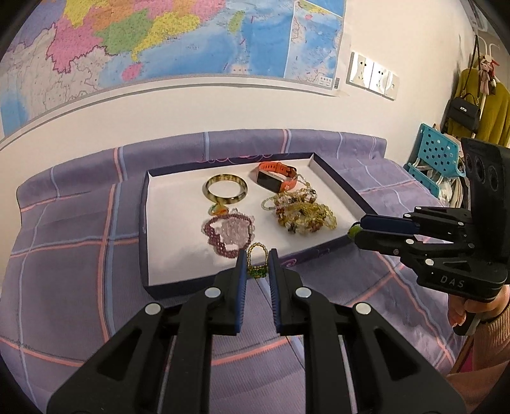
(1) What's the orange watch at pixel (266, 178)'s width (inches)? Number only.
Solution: 2.4
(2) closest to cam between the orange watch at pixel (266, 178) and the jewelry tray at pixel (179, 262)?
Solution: jewelry tray
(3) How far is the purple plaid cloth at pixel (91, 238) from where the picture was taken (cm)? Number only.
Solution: 18.2
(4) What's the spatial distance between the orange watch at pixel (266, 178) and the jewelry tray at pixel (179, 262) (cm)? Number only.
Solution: 17.3
